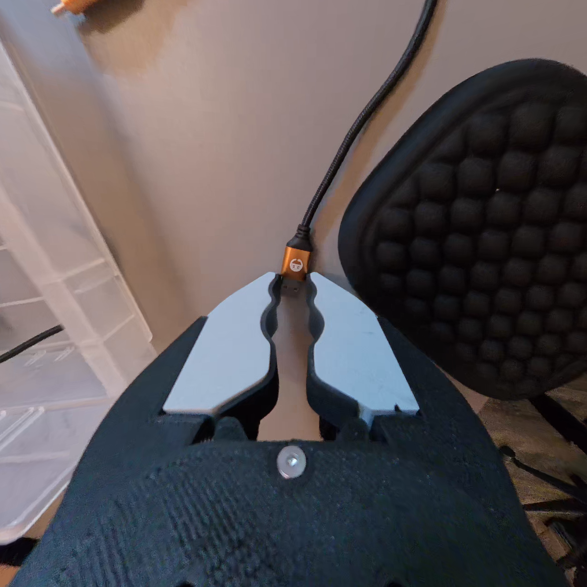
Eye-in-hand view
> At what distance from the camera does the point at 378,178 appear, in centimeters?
about 11.6 centimeters
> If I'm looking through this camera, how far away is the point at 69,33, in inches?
about 4.2 inches
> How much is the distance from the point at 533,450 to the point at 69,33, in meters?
about 1.963 meters
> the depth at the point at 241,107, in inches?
about 4.5 inches
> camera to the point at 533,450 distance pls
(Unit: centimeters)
about 125.0 centimeters
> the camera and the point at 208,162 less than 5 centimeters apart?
no
